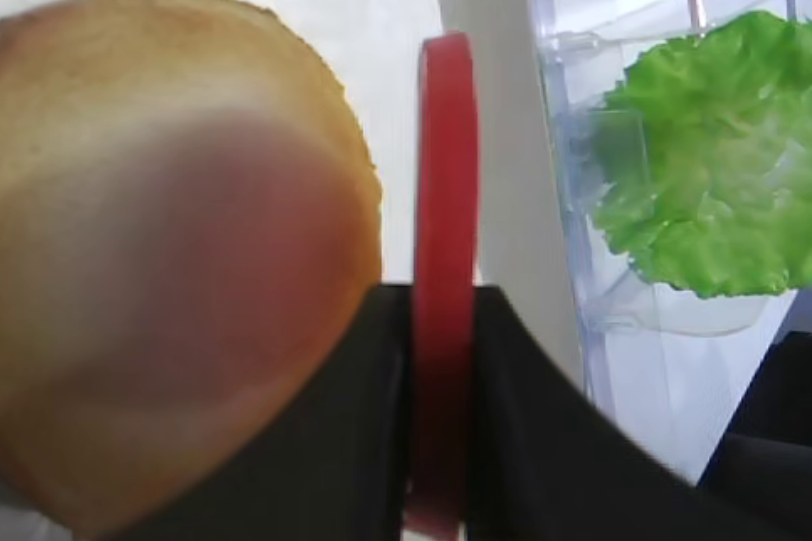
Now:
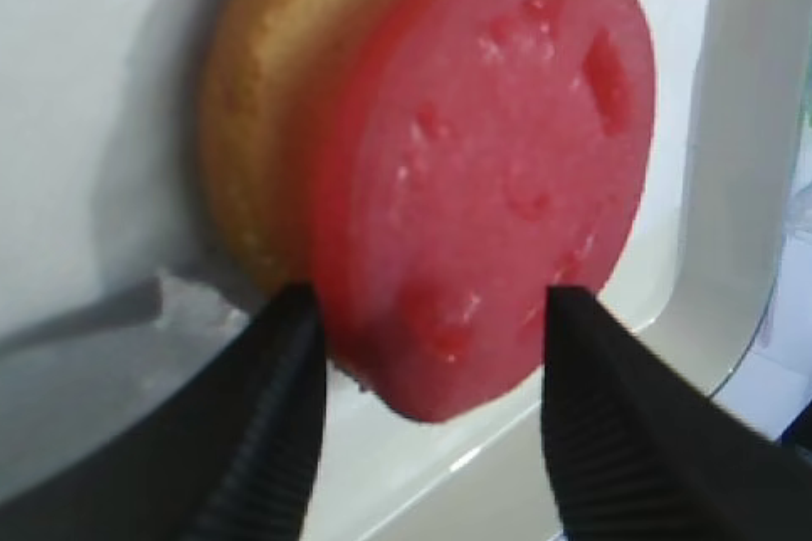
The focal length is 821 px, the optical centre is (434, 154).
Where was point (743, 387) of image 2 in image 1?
hidden
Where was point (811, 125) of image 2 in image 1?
[595, 227]
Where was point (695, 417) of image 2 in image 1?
on the gripper
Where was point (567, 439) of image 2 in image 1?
on the gripper
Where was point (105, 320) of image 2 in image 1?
out of view
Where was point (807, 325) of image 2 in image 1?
[656, 421]
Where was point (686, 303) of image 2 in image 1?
hidden
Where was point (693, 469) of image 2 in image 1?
on the gripper
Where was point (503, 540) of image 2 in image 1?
out of view
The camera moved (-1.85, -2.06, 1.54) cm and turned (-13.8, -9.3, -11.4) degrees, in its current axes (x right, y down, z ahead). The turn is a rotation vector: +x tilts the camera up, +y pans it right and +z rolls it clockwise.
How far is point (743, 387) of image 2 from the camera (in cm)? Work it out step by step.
Match in image 1: hidden, so can't triangulate
Depth by eye ≈ 32.7 cm
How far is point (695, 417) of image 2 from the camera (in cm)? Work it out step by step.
Match in image 1: it moves with the camera, so can't triangulate
Depth by eye ≈ 8.1 cm
